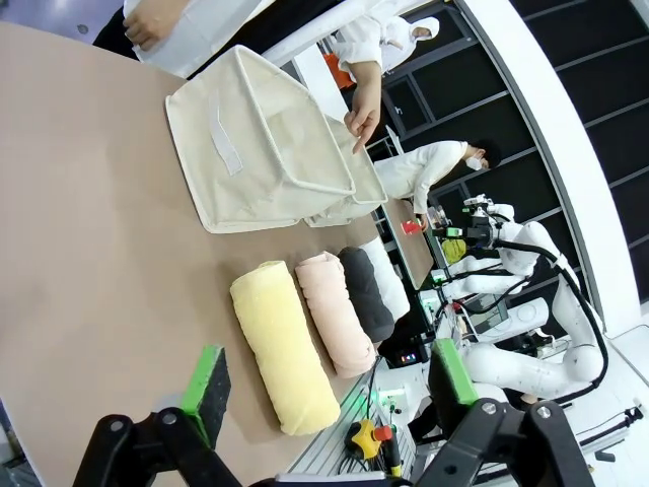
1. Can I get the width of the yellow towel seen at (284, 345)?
74 millimetres
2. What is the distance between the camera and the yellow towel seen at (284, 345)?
424 millimetres
